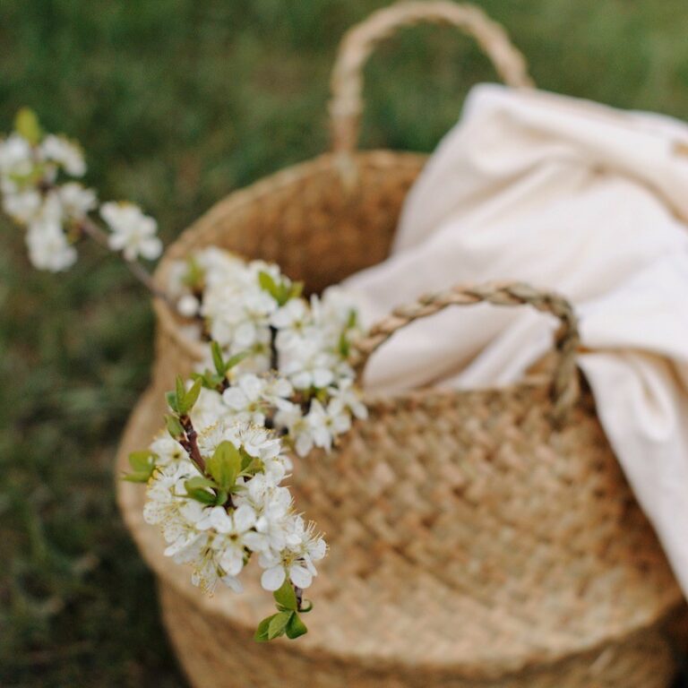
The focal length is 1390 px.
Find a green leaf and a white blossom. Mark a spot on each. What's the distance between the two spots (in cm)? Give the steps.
Green leaf: pixel (225, 465), depth: about 60.8 cm
White blossom: pixel (131, 231), depth: about 88.1 cm
Gap across the image: about 14.9 cm
Depth gap = 88.1 - 60.8 = 27.3 cm
Straight-line distance = sqrt(gap across the image^2 + depth gap^2) = sqrt(14.9^2 + 27.3^2) = 31.1 cm
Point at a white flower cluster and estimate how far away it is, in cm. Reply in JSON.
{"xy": [275, 346], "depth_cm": 76.3}
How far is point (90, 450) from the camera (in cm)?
117.8
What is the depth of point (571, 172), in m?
1.058
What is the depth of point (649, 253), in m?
0.944
